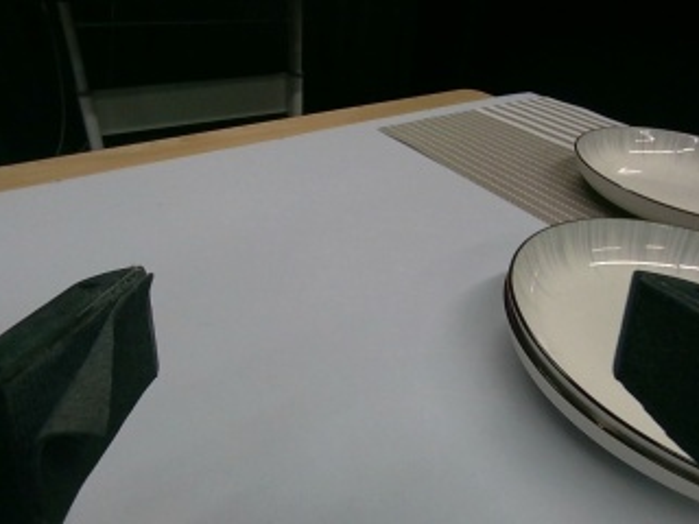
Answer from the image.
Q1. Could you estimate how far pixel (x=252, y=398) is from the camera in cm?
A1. 21.3

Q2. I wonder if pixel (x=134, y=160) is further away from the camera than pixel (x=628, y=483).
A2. yep

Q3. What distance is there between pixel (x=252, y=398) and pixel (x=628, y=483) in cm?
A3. 16.2

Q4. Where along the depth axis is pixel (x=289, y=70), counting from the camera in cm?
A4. 171.7

